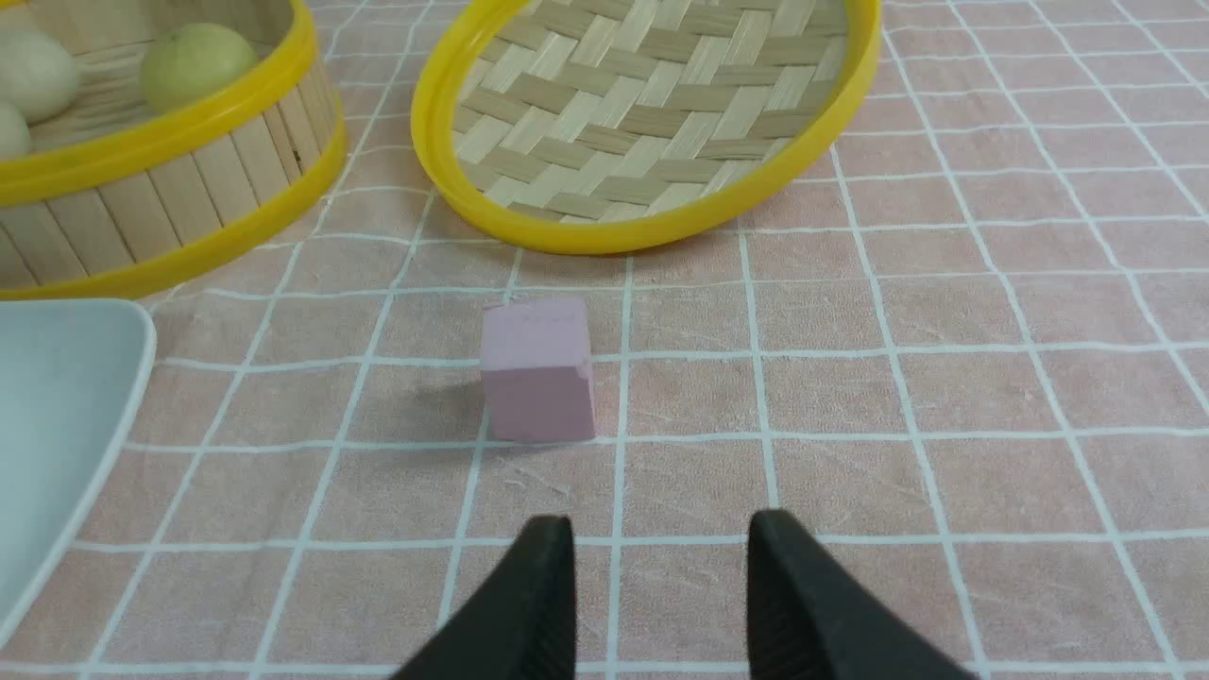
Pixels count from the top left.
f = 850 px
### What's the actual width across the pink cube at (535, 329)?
3.5 centimetres wide.

